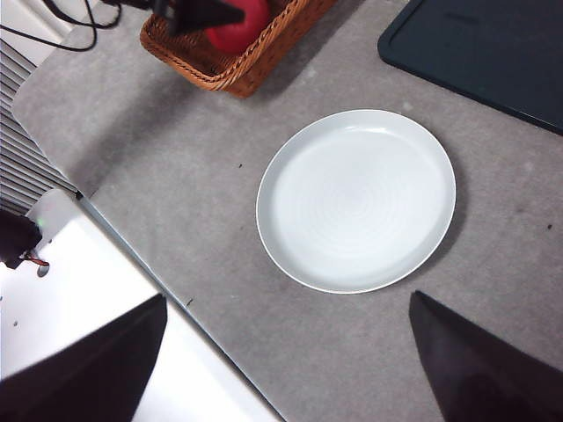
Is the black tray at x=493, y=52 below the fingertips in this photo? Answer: no
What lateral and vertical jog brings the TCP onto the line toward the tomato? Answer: 0.067m left and 0.090m up
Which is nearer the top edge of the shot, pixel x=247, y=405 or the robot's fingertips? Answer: the robot's fingertips
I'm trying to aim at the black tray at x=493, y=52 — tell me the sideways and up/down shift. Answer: 0.198m right and 0.075m up
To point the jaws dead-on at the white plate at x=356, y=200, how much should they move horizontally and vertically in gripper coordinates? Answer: 0.065m right and 0.056m down
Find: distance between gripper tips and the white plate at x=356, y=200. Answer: 0.267m
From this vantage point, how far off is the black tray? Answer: 0.386m
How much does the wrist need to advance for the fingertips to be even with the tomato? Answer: 0.405m
